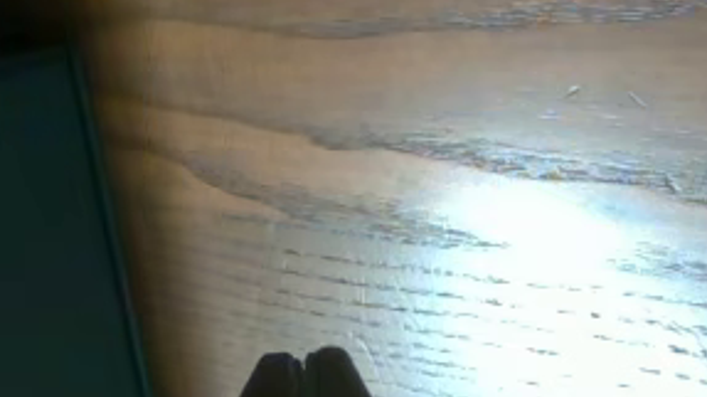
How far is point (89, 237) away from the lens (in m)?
0.233

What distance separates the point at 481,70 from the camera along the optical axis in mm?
160

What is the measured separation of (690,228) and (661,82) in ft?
0.088

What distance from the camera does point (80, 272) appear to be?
23.1cm

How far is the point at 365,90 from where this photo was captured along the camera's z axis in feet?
0.579

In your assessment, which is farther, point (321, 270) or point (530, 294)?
point (321, 270)

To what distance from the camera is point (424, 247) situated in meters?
0.182

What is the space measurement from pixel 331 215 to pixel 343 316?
2.7 cm

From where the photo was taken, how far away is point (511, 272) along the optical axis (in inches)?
6.78

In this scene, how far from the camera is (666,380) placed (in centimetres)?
16.1

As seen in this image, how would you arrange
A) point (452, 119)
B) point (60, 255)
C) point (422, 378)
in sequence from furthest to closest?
1. point (60, 255)
2. point (422, 378)
3. point (452, 119)

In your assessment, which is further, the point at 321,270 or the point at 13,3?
the point at 13,3

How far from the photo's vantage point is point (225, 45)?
19.5 cm

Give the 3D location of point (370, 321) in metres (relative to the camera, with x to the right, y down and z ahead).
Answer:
(0.004, 0.029, 0.199)

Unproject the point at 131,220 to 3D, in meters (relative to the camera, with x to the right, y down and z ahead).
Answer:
(-0.068, 0.007, 0.241)

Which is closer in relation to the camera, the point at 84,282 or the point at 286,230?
the point at 286,230

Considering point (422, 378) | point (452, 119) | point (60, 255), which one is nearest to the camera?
point (452, 119)

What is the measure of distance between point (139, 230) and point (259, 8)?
8.8 centimetres

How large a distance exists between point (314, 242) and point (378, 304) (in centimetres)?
2.2

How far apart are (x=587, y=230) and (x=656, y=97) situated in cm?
3.0

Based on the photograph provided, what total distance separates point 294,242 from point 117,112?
69 mm

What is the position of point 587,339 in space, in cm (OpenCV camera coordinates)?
(4.6, 2.8, 16.8)

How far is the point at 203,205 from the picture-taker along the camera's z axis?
8.67 inches
